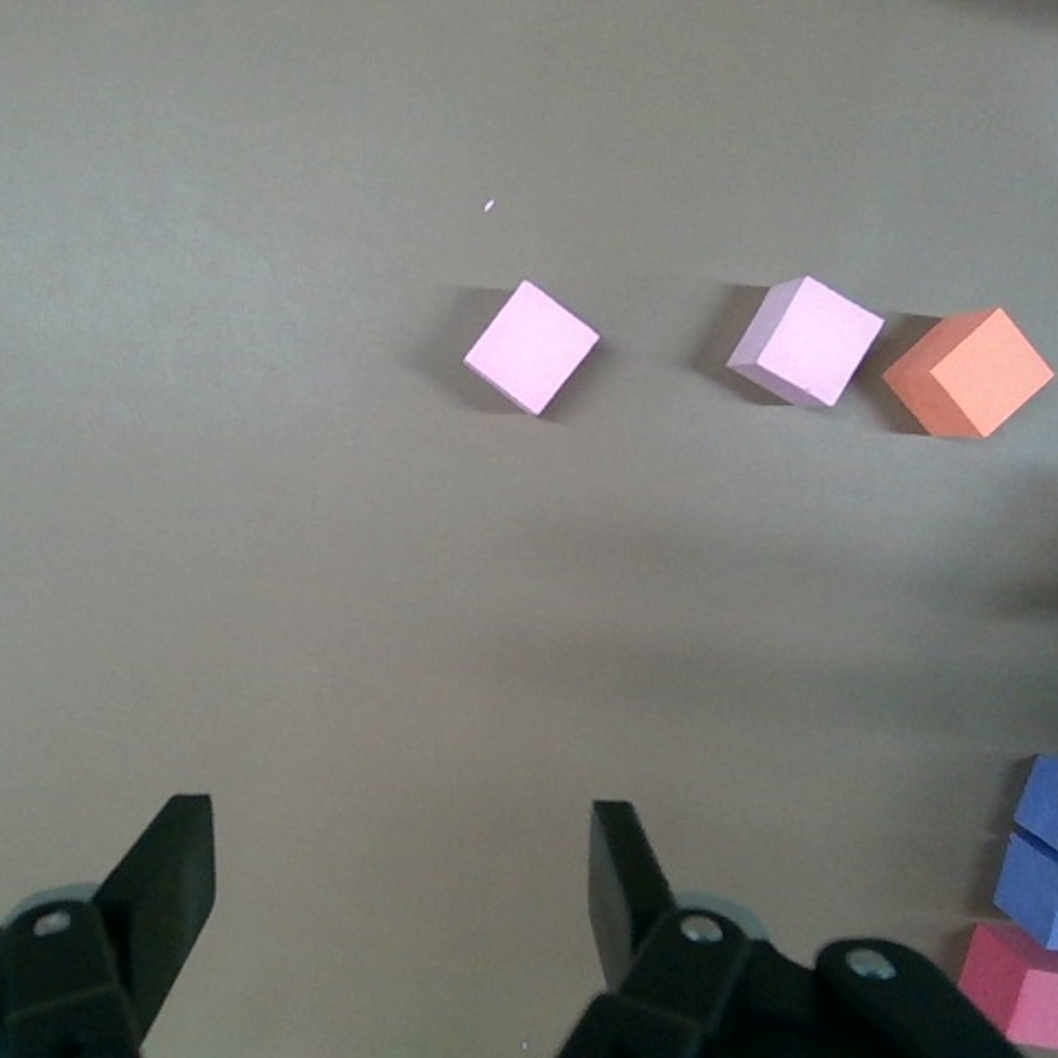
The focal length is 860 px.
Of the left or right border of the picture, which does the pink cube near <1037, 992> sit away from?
left

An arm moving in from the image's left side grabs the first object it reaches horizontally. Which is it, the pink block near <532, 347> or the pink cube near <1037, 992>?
the pink block

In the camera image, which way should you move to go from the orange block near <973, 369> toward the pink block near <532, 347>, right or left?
left

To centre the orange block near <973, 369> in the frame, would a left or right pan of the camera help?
right

